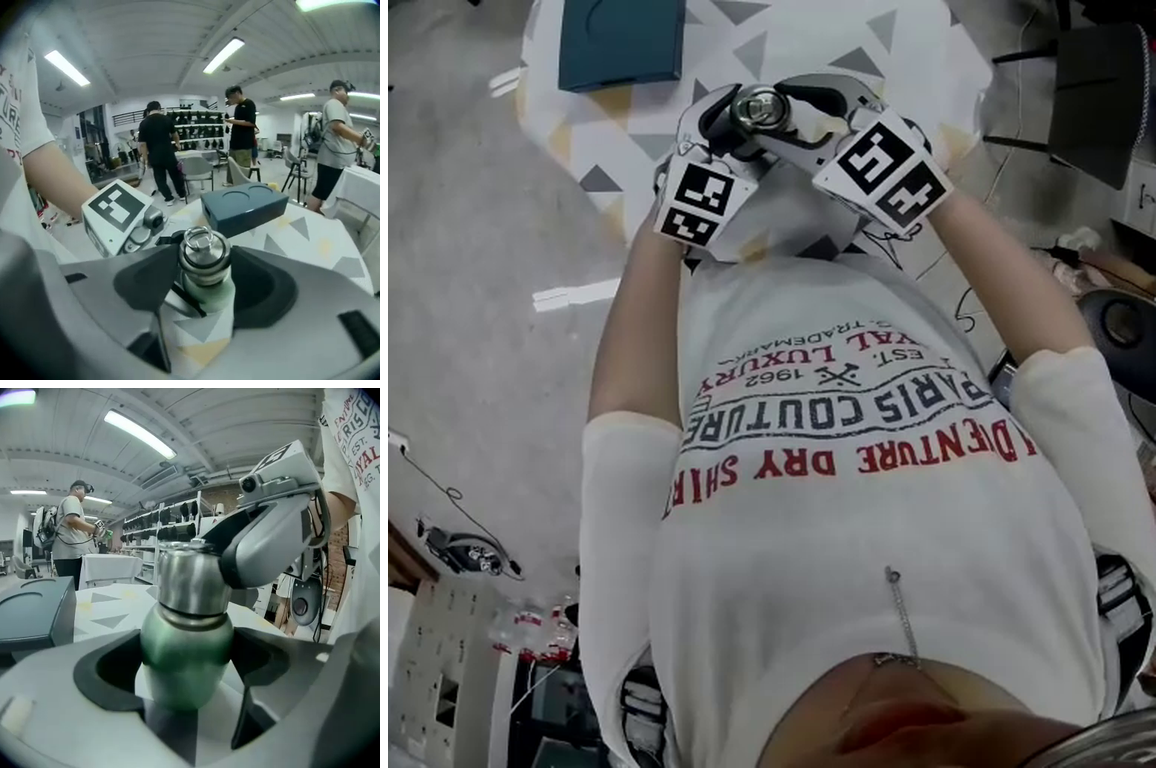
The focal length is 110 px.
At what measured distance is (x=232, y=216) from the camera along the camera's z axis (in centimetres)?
23.5

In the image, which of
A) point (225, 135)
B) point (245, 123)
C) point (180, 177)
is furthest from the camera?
point (225, 135)

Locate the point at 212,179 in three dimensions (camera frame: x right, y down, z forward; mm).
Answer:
(347, -167, 1691)

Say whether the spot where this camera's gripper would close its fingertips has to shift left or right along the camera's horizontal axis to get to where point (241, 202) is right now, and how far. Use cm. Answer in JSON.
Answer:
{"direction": "right", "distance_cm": 12.8}

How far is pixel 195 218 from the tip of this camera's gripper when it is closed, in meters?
0.26

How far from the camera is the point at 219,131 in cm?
323.2

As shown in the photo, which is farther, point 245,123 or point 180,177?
point 180,177

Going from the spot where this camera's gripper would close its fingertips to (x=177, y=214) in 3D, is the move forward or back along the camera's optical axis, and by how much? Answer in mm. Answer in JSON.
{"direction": "forward", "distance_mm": 290}

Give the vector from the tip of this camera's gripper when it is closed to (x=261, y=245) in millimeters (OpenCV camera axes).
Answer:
(155, 80, 108)

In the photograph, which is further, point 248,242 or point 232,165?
point 232,165

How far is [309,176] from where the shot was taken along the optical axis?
3.715 feet

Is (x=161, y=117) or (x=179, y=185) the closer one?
(x=161, y=117)

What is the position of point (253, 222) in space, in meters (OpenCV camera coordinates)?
(0.166, 0.089, 0.259)

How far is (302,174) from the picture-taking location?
119.5 cm

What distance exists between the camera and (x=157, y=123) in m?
1.43

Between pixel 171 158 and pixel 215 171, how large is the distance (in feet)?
6.51

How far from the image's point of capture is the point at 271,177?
2.41m

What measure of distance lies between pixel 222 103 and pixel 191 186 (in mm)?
3403

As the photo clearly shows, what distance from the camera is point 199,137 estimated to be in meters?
3.17

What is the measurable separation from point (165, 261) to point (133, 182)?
345.7 cm

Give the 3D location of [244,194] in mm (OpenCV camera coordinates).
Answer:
(166, 15, 315)

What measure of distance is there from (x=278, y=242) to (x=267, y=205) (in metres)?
0.10

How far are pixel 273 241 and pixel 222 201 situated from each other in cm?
17.0

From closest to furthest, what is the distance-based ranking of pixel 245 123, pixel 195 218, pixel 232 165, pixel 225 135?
pixel 195 218
pixel 232 165
pixel 245 123
pixel 225 135

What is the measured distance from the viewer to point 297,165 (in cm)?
116.2

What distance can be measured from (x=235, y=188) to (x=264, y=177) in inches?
108.26

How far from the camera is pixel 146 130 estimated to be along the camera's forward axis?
1447 mm
